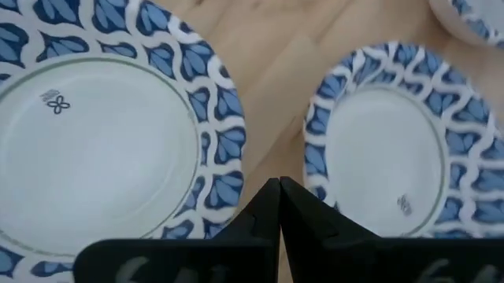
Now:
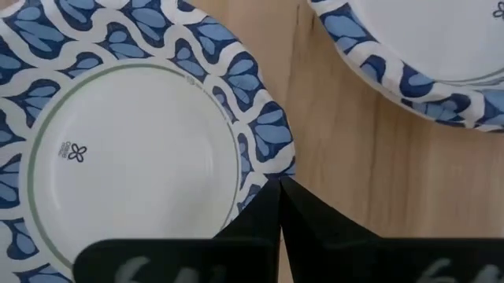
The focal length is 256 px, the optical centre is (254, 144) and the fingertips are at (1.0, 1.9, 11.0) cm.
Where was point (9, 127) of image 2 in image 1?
[21, 52]
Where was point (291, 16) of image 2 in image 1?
[287, 119]
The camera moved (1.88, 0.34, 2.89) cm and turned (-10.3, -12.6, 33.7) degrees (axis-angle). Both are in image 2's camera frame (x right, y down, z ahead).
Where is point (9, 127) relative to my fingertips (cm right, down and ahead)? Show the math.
In image 1: (21, 52)
Lens distortion: small
Corrected for the turn = (21, 52) rotated by (10.3, 12.6, -33.7) degrees = (80, 135)
Parallax in x = 80 − 9 = 71 px
Pixels from centre = 80 − 254 = -174 px
Depth = (focal length × move right − pixels from centre × move ahead) / parallax = (256 × 1.88 − (-174) × 2.89) / 71 = (481.28 − (-502.86)) / 71 = 984.14 / 71 = 13.9 cm
Right of the camera ≈ -13.5 cm
Down from the camera ≈ -0.9 cm
Offset = (right, down, depth) − fingertips = (-13.5, -0.9, 13.9) − (1.0, 1.9, 11.0) = (-14.5, -2.8, 2.9) cm
Between the fingers? no
